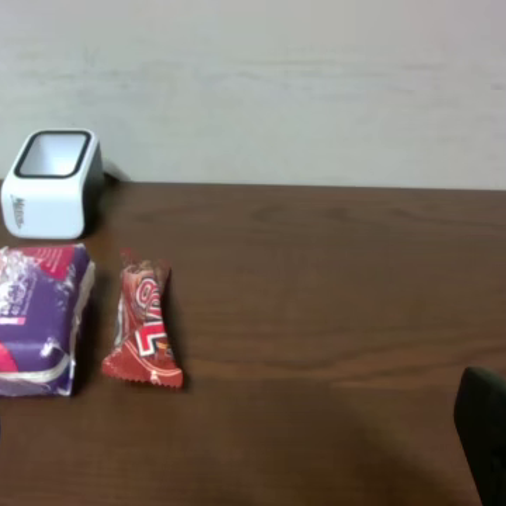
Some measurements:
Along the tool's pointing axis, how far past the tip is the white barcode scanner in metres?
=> 0.377m.
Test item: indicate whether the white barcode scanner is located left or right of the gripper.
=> Left.
